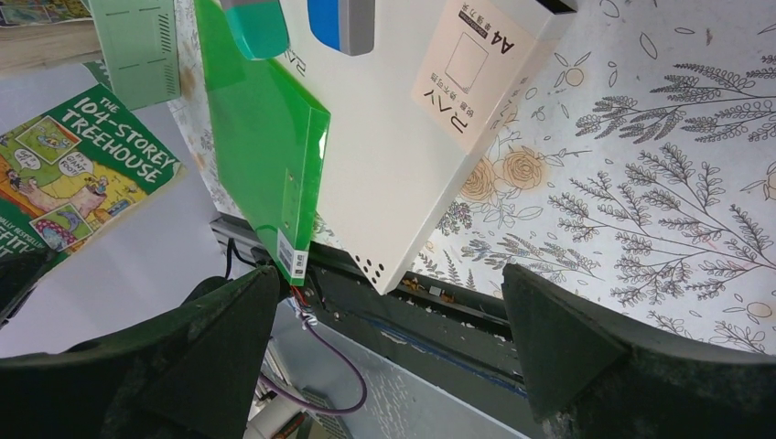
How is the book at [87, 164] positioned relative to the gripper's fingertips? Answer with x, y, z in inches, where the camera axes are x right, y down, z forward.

-12.8, -3.2, 10.6

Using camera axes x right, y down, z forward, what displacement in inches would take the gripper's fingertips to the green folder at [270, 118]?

-5.1, -5.2, 10.9

